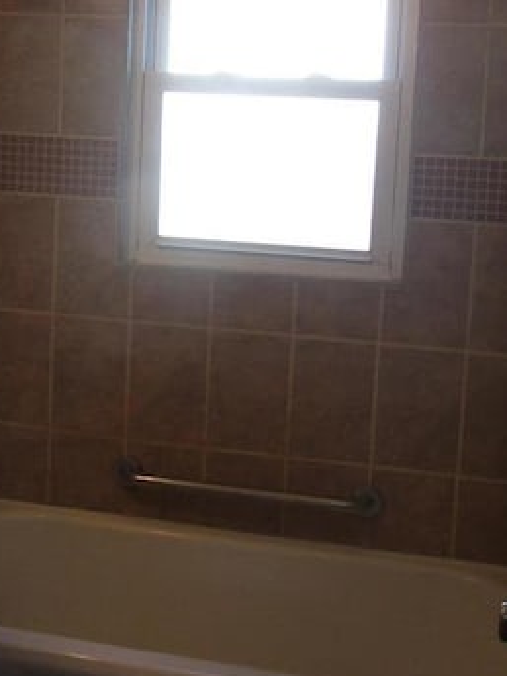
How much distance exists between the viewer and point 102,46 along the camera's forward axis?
111 inches

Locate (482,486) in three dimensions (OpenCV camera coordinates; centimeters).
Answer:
(57, 37, 286)

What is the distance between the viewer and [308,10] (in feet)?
9.03

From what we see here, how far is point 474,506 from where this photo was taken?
287 centimetres

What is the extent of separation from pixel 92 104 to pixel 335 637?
1.51 meters

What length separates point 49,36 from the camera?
2830 mm

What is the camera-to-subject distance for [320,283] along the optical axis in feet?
9.29

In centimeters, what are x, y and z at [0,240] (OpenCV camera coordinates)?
(-70, -27, 295)

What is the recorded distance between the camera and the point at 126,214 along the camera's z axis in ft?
9.52

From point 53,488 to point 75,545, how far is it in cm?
18

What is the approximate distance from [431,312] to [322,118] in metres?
0.57

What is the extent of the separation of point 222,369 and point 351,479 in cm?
44

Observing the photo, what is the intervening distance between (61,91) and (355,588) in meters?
1.50

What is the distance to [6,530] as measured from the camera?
9.71 ft

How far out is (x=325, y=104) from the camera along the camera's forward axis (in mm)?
2784

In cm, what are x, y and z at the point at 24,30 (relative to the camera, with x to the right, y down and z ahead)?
(-62, -83, 284)

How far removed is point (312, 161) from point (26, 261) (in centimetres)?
83

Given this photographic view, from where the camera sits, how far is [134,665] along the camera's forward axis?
2.29m
